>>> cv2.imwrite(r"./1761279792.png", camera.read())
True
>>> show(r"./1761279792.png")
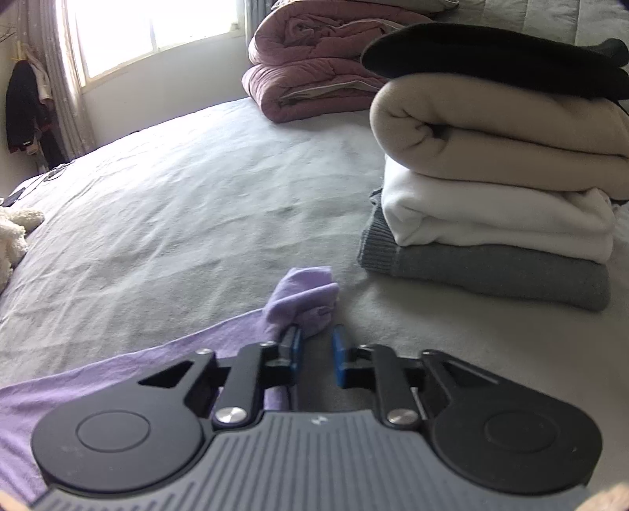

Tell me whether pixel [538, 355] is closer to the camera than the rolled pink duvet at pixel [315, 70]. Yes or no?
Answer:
yes
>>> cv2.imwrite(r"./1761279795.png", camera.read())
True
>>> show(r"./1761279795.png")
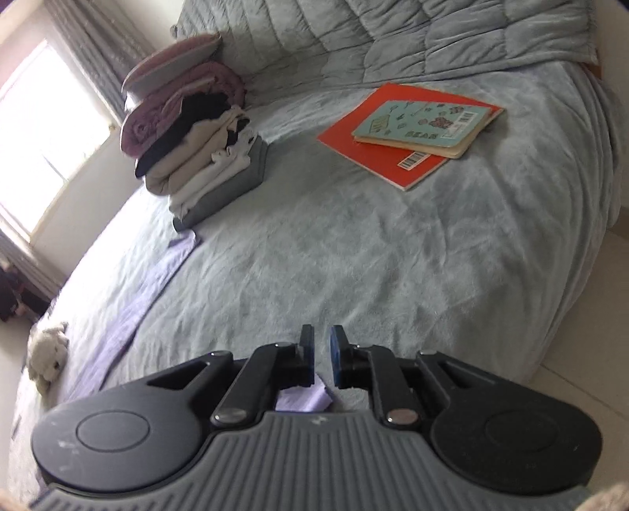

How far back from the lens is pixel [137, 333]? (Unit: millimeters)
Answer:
369 millimeters
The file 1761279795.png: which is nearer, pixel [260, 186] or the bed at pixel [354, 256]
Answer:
the bed at pixel [354, 256]
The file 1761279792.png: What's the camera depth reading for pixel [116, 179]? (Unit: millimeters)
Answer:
498 millimeters
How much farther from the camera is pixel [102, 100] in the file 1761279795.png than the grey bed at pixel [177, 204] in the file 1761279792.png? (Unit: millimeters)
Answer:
1299 millimeters
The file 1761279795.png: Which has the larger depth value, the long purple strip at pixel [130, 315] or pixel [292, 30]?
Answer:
pixel [292, 30]
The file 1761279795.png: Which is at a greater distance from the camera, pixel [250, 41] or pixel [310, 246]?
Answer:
pixel [250, 41]
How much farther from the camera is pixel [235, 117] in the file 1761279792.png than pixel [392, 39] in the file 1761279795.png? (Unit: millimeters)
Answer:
367 millimeters
